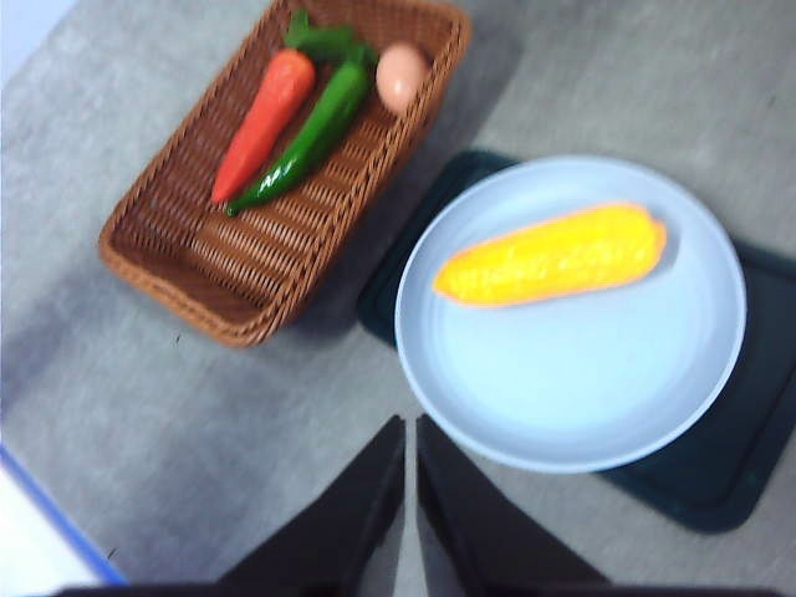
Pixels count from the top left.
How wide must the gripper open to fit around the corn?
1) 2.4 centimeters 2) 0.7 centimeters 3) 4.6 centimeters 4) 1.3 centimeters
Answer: 3
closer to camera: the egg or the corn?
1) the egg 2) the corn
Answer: 2
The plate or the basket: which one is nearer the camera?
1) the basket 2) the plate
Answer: 2
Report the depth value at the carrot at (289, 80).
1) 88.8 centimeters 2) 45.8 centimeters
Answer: 2
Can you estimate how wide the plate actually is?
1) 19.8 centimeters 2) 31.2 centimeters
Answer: 1
